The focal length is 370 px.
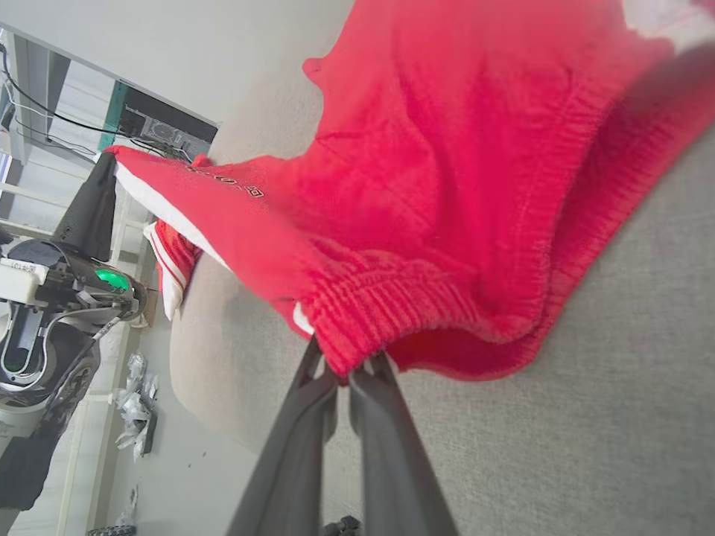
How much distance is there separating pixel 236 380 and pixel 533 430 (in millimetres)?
276

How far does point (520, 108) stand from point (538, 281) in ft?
0.245

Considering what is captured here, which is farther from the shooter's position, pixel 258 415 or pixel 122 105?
pixel 122 105

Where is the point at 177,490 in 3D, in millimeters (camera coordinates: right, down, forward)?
(-777, 959, 1460)

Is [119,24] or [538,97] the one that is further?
[119,24]

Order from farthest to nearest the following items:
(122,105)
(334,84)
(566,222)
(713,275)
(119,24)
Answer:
(122,105) → (119,24) → (334,84) → (566,222) → (713,275)

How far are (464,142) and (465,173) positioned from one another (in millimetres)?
15

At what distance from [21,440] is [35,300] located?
101 mm

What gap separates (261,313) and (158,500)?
73.19 inches

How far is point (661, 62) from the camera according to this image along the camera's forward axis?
0.409 feet

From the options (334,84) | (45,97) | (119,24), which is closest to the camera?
(334,84)

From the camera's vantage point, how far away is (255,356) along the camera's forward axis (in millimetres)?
318

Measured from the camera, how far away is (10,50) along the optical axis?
0.871m

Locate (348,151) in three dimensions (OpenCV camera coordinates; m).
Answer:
(-0.006, -0.072, 0.233)

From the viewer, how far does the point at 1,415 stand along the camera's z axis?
0.213 meters

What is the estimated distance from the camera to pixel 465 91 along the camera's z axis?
18.2 cm

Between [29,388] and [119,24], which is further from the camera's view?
[119,24]

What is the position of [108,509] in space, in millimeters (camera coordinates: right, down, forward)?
(-1621, 1569, 2141)

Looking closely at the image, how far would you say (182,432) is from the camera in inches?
61.81

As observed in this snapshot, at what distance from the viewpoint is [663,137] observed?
0.418ft

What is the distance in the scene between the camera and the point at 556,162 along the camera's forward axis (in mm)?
144

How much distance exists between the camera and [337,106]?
0.257 meters

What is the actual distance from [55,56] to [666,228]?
1.432 m
